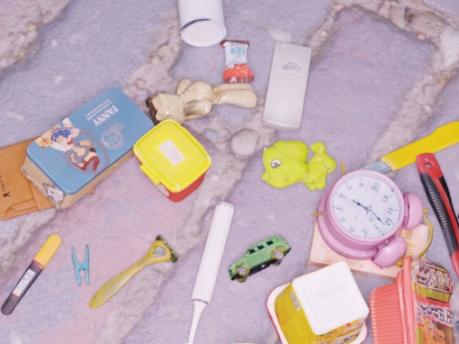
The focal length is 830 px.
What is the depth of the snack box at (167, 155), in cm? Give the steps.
Edge pixels: (147, 132), (197, 187)
Real size across the line of sight ≈ 10.1 cm
Size in the image = √((197 − 147)² + (187 − 132)²) = 74 px
Distance from the camera = focal length × real size ÷ size in the image = 830 × 10.1 ÷ 74 = 113.3 cm
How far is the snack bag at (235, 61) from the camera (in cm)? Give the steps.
Edge pixels: (237, 40), (237, 83)
Real size across the line of sight ≈ 6.2 cm
Size in the image = 83 − 40 = 43 px
Distance from the camera = focal length × real size ÷ size in the image = 830 × 6.2 ÷ 43 = 119.7 cm
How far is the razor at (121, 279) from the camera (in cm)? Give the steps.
Edge pixels: (91, 308), (166, 240)
Real size across the line of sight ≈ 13.3 cm
Size in the image = √((166 − 91)² + (308 − 240)²) = 101 px
Distance from the camera = focal length × real size ÷ size in the image = 830 × 13.3 ÷ 101 = 109.3 cm
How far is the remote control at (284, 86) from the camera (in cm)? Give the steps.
Edge pixels: (293, 44), (279, 129)
Real size across the line of sight ≈ 12.6 cm
Size in the image = √((293 − 279)² + (129 − 44)²) = 86 px
Distance from the camera = focal length × real size ÷ size in the image = 830 × 12.6 ÷ 86 = 121.6 cm
